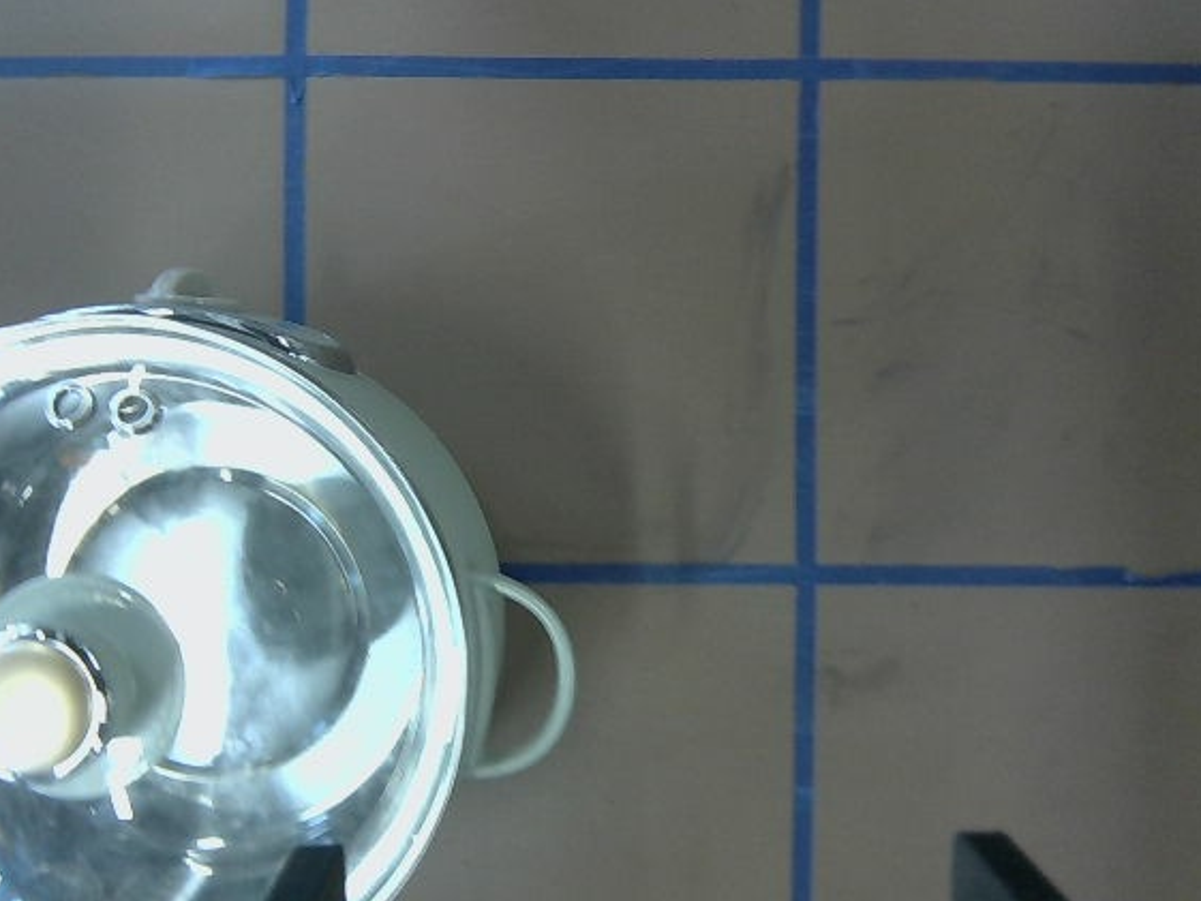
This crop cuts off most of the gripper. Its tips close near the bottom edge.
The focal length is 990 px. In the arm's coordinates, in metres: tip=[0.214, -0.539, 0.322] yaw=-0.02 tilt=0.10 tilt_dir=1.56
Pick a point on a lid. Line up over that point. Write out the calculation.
Lid: pixel (174, 653)
Where the gripper would land: (597, 620)
Error right in the picture ~ -0.146 m
Error up in the picture ~ 0.008 m, ignoring height (the point only appears below the landing spot because of the viewpoint)
Picture right, in the arm's axes = (cos(yaw), sin(yaw)) = (cos(-0.02), sin(-0.02)) = (1.000, -0.020)
Picture up, in the arm's axes = (-sin(yaw), cos(yaw)) = (0.020, 1.000)
Move = error right * picture right + error up * picture up = -0.146 * (1.000, -0.020) + 0.008 * (0.020, 1.000) = (-0.146, 0.011) m
New position = tip + move = (0.214, -0.539) + (-0.146, 0.011) = (0.068, -0.528) m
Distance to move = sqrt((-0.146)**2 + 0.011**2) = 0.146 m
Lined up to begin with (within 0.02 m)? 0.146 >= 0.02, so no
